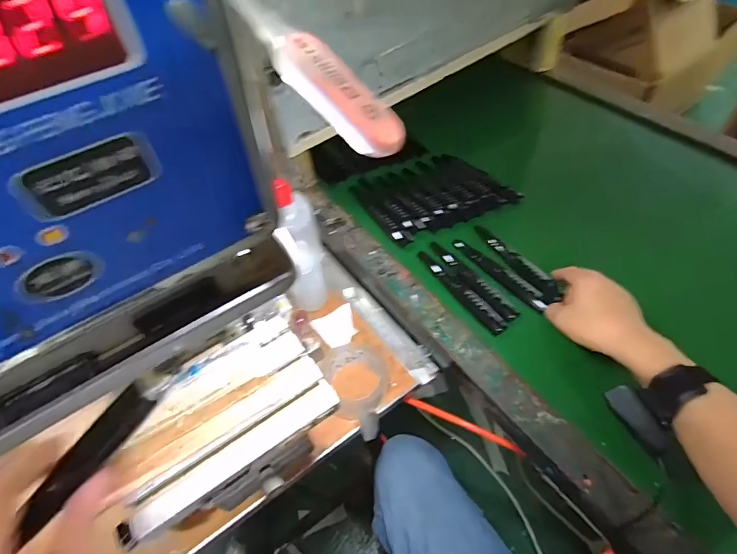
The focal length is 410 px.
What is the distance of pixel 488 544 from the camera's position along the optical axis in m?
0.56

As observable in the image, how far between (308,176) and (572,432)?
0.57m

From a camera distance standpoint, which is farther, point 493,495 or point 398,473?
point 493,495

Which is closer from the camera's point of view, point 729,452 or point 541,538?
point 729,452

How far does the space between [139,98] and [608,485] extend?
1.739 ft

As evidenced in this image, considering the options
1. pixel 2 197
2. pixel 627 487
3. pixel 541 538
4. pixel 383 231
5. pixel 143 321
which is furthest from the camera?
pixel 541 538

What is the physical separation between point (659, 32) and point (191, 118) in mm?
1968

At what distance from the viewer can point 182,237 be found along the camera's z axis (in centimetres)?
14.8

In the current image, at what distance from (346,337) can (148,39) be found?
1.889ft

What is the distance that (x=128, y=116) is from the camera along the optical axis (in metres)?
0.11

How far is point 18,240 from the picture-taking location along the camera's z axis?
11.3 centimetres

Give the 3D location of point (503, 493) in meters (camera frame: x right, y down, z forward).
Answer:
(0.362, 0.583, 1.104)

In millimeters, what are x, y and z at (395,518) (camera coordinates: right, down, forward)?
(39, 353, 595)

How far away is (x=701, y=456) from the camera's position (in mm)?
385

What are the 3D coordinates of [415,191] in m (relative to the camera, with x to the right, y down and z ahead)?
(0.084, -0.154, 0.751)

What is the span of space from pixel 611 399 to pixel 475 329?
19.7 cm

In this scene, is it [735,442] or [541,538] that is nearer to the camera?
[735,442]

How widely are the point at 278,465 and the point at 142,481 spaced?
5.01 inches

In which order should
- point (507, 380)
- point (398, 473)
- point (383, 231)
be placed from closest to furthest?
1. point (507, 380)
2. point (398, 473)
3. point (383, 231)

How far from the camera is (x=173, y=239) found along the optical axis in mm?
146

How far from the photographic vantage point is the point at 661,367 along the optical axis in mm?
433

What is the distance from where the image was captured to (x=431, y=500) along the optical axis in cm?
59.0

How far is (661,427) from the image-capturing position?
0.42m
